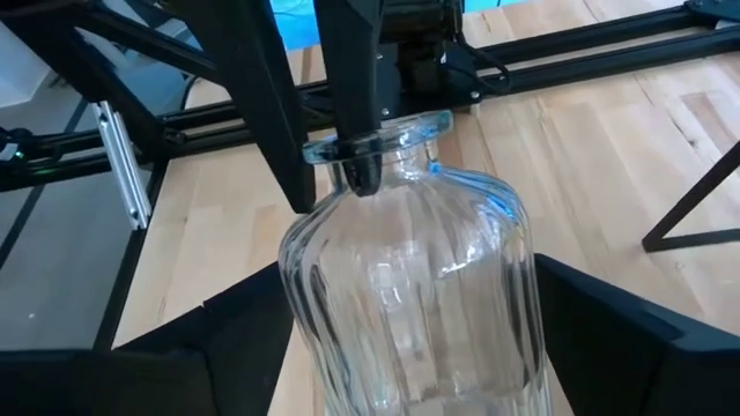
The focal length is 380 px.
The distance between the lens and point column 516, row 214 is 84 millimetres.
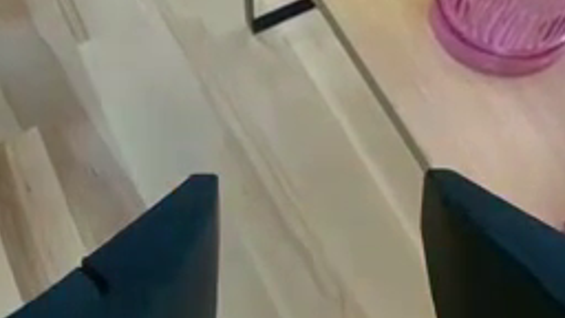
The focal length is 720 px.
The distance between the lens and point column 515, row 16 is 288 millimetres.
